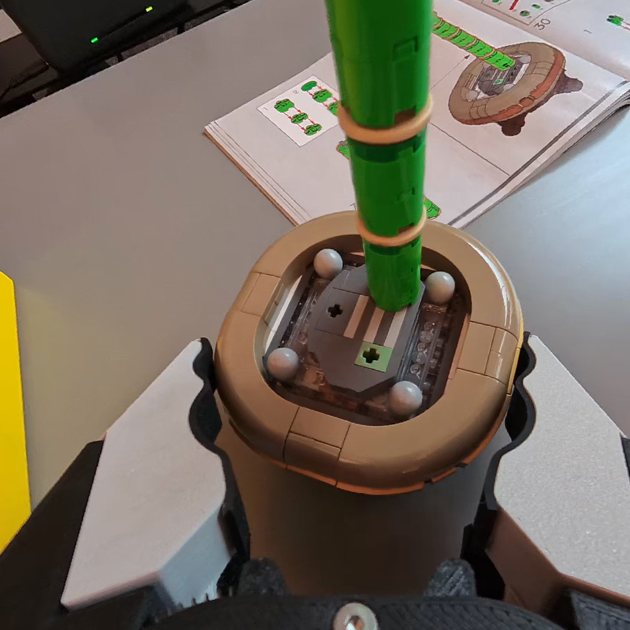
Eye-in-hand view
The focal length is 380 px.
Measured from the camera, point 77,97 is 337 millimeters away.
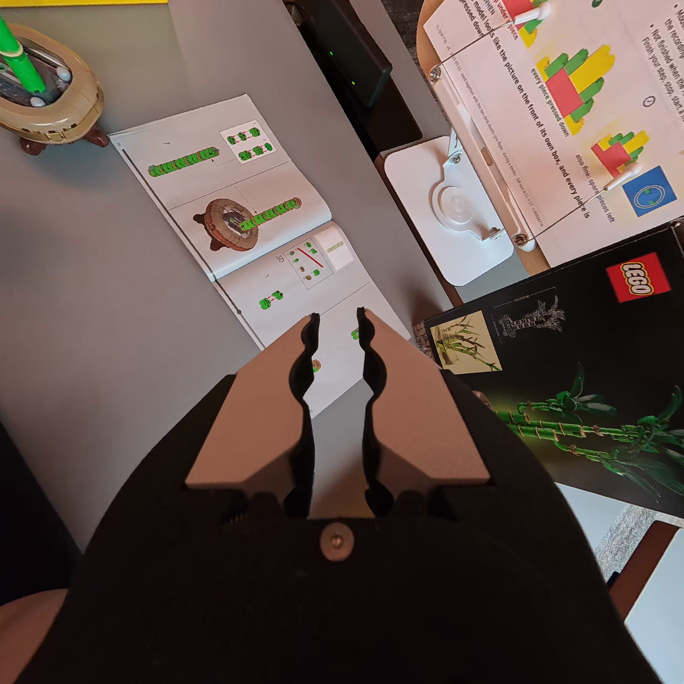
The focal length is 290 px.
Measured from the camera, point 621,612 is 429 millimeters away.
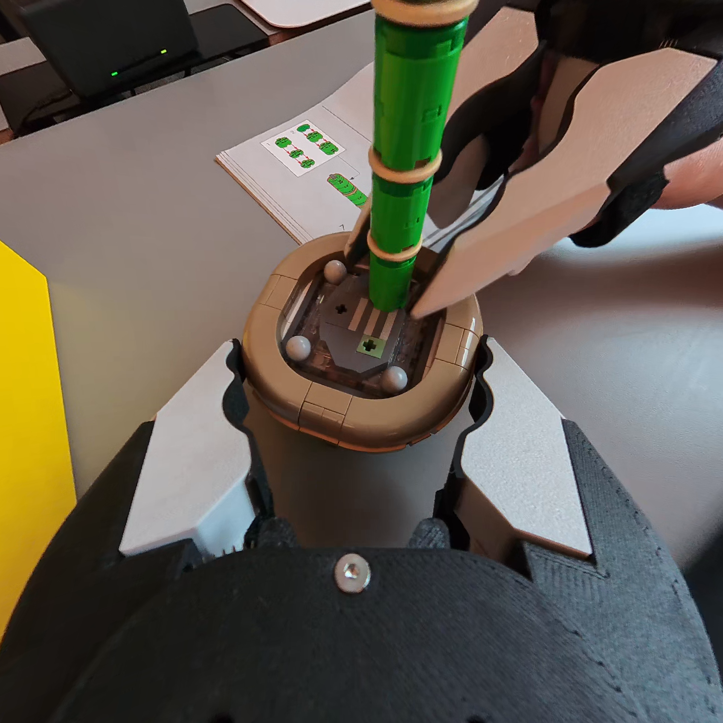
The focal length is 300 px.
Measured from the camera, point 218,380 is 101 millimeters away.
